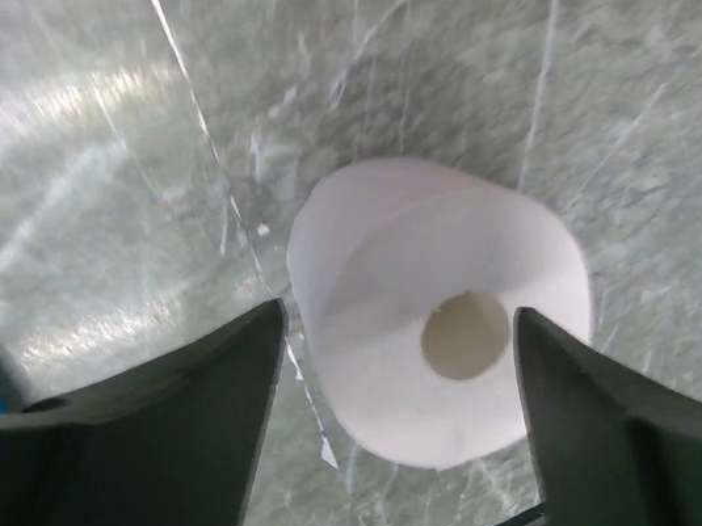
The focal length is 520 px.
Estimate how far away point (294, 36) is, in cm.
23.2
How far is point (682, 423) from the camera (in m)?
0.065
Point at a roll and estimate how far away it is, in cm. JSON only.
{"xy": [415, 257], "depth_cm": 16.9}
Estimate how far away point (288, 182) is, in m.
0.249
